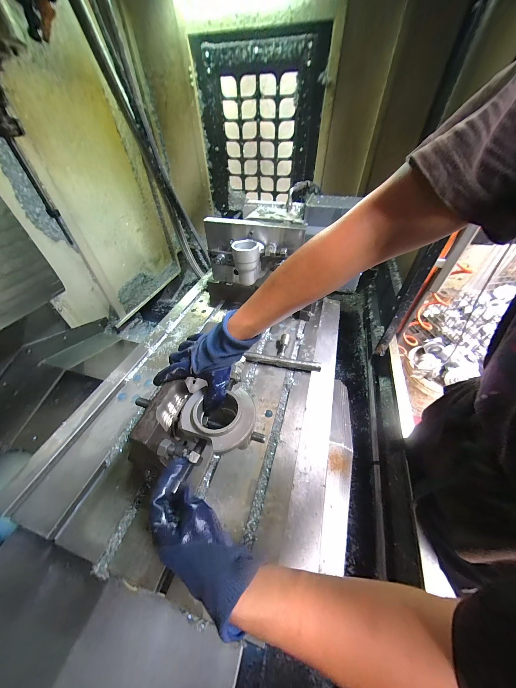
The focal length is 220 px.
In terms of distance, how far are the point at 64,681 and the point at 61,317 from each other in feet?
3.468

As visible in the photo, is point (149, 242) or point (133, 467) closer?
point (133, 467)

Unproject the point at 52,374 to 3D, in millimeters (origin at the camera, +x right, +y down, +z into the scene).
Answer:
(-920, 135, 1003)

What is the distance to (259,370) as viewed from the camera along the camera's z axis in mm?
631

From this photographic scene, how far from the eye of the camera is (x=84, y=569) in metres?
0.373

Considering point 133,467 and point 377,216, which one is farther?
point 133,467

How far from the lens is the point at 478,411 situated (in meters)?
0.304

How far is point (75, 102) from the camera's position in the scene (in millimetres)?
881

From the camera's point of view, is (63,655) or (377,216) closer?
(377,216)

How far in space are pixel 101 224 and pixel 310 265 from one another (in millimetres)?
1298

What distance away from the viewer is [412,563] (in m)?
0.556

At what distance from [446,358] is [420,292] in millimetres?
437

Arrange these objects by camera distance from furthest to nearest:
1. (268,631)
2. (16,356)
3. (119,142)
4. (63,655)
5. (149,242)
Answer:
(149,242) > (119,142) > (16,356) > (63,655) > (268,631)

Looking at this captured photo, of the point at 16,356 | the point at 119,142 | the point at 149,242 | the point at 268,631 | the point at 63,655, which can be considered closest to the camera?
the point at 268,631

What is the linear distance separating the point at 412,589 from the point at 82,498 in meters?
0.534

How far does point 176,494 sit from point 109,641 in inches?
10.68

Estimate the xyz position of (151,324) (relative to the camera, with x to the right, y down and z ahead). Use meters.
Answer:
(-0.661, -0.118, 1.385)

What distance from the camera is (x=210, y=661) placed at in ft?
1.096

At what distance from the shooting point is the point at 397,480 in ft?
2.204

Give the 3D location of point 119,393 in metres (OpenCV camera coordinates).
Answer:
(-0.364, 0.130, 0.588)

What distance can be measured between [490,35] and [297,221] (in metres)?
0.769

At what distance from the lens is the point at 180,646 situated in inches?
13.47

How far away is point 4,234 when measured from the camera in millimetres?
700
